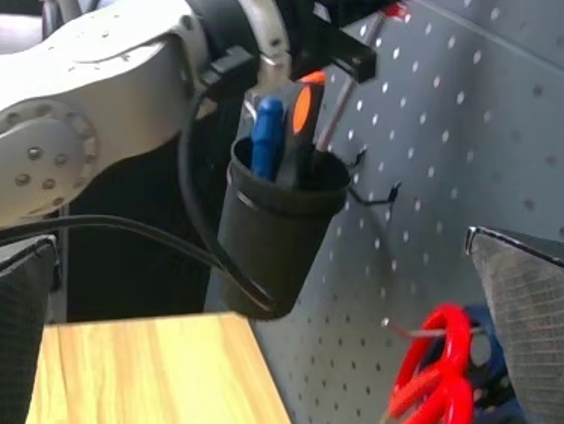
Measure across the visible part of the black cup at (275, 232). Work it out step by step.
Real size ≈ 6.8 cm
Edges: (221, 223), (321, 241)
Size in the image = √((321 − 221)² + (241 − 223)²) = 102 px
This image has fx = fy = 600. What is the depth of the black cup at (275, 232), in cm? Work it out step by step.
Depth = focal length × real size / size in the image = 600 × 6.8 / 102 = 40.0 cm
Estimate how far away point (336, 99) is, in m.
0.405
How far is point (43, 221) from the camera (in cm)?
26.4
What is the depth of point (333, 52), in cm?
26.7
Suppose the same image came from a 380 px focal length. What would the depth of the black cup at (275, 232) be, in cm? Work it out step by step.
Depth = focal length × real size / size in the image = 380 × 6.8 / 102 = 25.3 cm
